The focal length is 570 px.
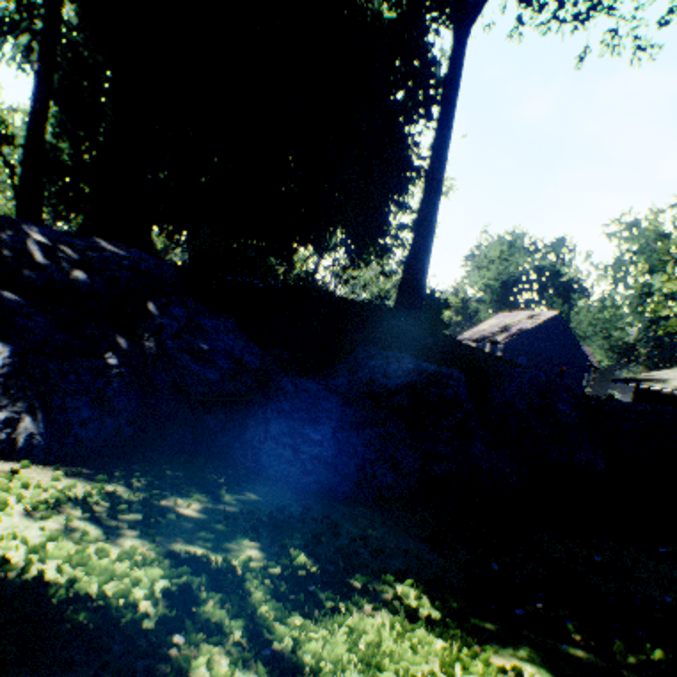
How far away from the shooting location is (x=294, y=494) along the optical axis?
292 inches

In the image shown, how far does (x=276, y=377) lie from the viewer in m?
9.15

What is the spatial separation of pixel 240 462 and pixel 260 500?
1419 millimetres

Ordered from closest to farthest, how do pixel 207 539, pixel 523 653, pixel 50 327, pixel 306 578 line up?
pixel 523 653, pixel 306 578, pixel 207 539, pixel 50 327

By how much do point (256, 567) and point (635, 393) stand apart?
3386 centimetres

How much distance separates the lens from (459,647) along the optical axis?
4014 mm

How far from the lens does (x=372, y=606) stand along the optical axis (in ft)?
14.5

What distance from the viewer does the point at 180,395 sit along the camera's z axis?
796 cm

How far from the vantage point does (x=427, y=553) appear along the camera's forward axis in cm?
611

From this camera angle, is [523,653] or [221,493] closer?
[523,653]

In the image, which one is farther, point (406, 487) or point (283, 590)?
point (406, 487)

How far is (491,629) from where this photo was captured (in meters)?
4.50

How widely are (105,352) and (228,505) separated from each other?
3.18 meters

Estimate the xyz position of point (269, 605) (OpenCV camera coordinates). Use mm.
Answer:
(-501, 1928, 3935)

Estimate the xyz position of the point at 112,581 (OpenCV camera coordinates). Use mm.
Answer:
(-1663, 1805, 4068)

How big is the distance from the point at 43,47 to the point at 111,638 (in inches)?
809

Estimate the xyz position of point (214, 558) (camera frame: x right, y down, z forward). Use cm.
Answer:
(-109, 194, 484)

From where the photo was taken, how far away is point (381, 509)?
24.9 ft

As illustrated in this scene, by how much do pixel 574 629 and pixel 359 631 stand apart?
2153 mm

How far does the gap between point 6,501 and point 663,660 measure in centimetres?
587

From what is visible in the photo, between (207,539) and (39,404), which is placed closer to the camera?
(207,539)

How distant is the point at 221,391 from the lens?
26.1 ft

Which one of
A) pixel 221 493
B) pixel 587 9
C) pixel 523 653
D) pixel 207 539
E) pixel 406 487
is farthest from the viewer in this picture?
pixel 587 9
